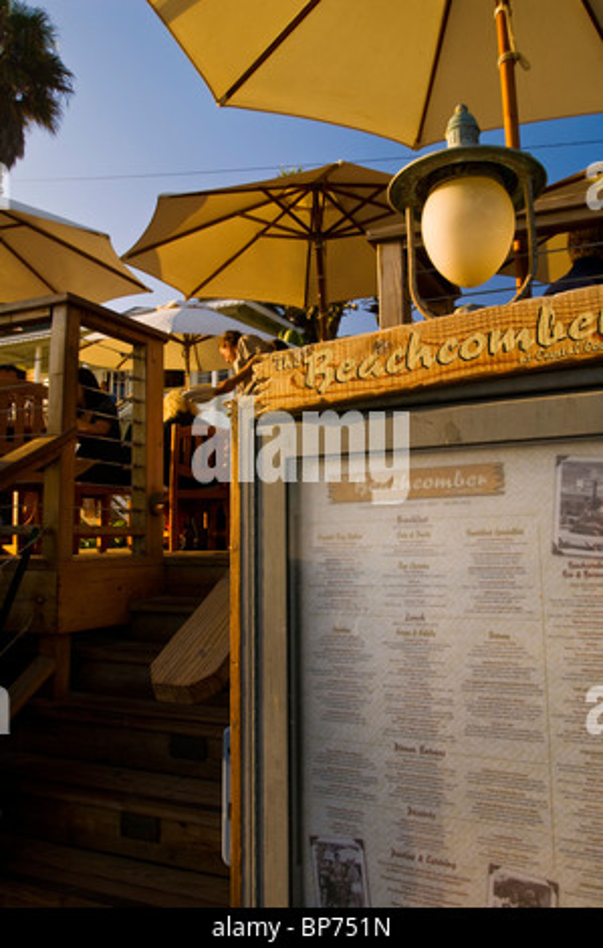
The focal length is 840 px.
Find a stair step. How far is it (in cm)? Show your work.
Position in the image: (128, 733)
Edges: (19, 727), (220, 741)
Span in the image = √((220 - 19)² + (741 - 727)²) = 201 px
Physical span ≈ 84.1 cm
Depth = focal length × physical span / span in the image = 840 × 84.1 / 201 = 351.5 cm
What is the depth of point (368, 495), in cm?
150.8
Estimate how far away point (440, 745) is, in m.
1.42
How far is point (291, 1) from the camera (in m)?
4.01
